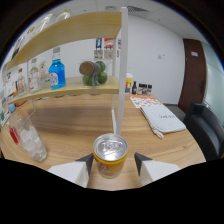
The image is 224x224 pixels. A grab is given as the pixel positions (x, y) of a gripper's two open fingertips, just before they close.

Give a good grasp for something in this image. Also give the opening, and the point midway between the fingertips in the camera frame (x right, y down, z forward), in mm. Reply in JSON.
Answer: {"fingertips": [[88, 154], [130, 155]], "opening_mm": 74, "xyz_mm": [-4, 75, 137]}

